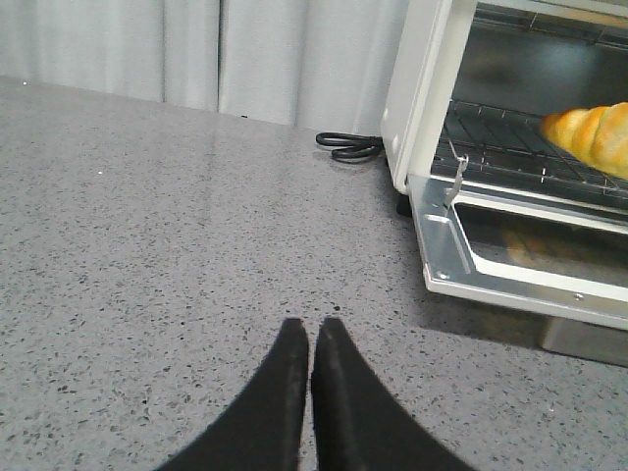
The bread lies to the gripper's right.
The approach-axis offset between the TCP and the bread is 266 millimetres.
